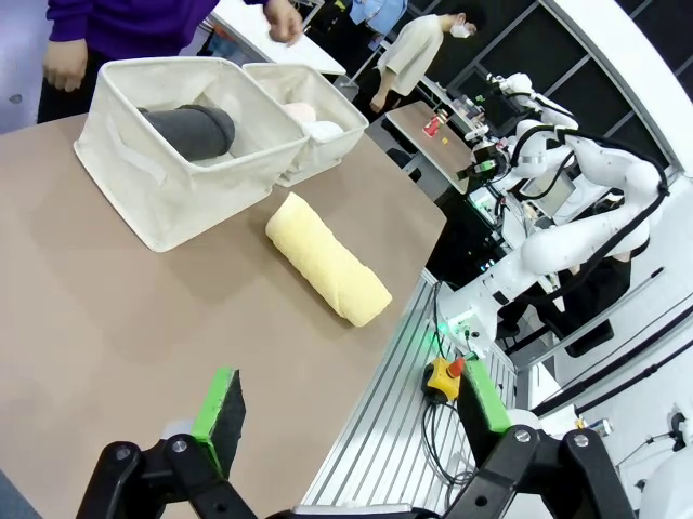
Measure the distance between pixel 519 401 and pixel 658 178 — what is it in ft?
2.593

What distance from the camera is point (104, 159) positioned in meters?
0.417

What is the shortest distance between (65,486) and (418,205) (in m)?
1.025

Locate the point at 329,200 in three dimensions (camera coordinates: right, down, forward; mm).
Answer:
(-31, -132, 781)

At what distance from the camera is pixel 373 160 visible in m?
1.072

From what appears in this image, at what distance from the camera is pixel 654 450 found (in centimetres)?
134.5

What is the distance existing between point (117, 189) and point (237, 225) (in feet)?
0.626

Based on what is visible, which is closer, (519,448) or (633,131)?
(519,448)

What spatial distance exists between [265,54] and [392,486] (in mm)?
1251

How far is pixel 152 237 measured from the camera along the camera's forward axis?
17.24 inches

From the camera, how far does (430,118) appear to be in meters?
2.674

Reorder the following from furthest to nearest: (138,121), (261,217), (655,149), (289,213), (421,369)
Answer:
(655,149) → (421,369) → (261,217) → (289,213) → (138,121)

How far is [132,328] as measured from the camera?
0.369 metres

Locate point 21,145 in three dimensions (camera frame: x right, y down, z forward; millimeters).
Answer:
(-425, -158, 369)

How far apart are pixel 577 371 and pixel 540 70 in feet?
10.321

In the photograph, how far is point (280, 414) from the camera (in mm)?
428

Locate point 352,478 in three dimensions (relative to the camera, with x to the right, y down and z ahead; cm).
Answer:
(1.2, 36.0, 59.9)

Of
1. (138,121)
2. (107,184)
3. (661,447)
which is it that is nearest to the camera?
(138,121)

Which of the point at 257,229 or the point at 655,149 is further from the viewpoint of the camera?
the point at 655,149

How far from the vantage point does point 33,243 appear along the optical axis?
33.0 centimetres

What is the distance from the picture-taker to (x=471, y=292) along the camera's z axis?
1.049 metres

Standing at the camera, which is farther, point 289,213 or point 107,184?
point 289,213

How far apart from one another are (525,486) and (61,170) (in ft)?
1.809
